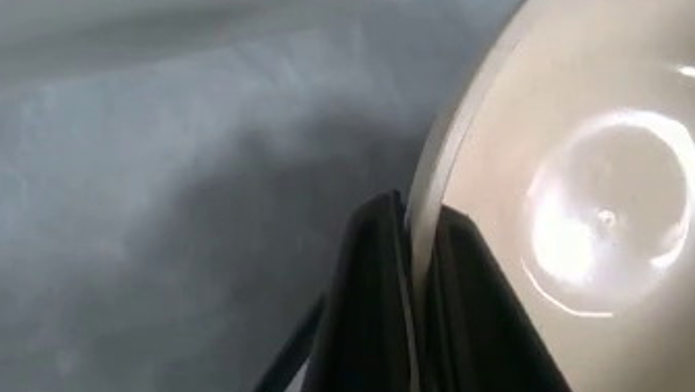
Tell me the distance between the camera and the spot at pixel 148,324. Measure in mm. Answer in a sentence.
I'd estimate 627mm.
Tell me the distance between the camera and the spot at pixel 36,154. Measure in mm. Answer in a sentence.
I'd estimate 607mm.
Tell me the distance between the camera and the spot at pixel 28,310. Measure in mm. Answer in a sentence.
I'd estimate 613mm.
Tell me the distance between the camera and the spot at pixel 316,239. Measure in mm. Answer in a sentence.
I'd estimate 641mm.
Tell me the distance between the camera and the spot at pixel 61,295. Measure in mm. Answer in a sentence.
I'd estimate 616mm.
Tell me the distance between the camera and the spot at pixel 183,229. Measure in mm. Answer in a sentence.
I'd estimate 625mm.
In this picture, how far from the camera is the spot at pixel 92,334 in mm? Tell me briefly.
Maybe 621mm.
